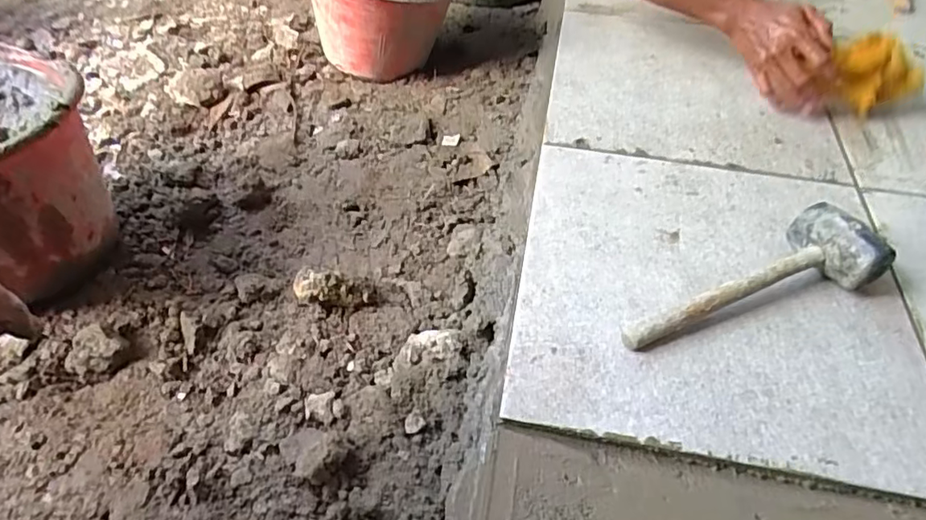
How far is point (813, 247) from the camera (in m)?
0.522
